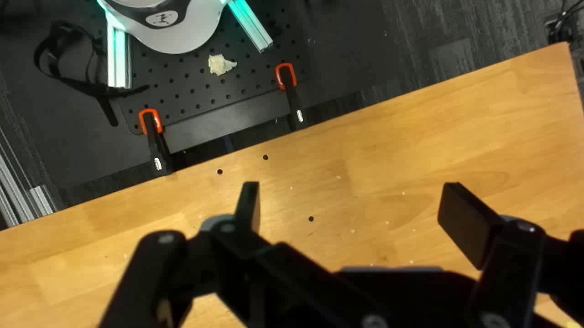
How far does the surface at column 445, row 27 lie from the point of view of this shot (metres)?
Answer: About 1.272 m from the camera.
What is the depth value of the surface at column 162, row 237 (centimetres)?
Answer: Estimated at 10.3 cm.
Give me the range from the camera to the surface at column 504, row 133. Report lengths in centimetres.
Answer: It's about 59.1 cm away.
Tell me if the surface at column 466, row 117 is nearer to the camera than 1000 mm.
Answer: Yes.
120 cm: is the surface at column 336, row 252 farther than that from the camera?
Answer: No.
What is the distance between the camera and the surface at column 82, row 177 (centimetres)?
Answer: The depth is 55.3 cm.
